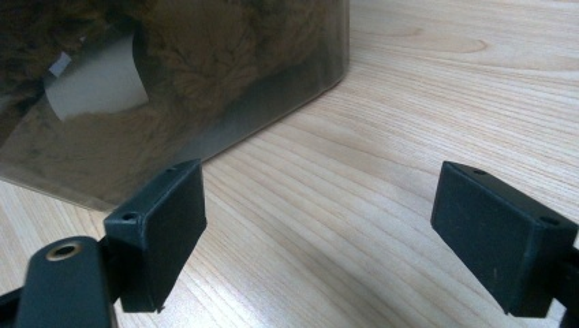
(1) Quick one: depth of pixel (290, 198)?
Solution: roughly 0.160 metres
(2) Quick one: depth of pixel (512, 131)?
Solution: roughly 0.147 metres
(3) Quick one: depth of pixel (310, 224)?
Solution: roughly 0.150 metres
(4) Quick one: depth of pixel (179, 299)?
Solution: roughly 0.145 metres
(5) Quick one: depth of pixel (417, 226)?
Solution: roughly 0.136 metres
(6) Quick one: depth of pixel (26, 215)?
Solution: roughly 0.205 metres
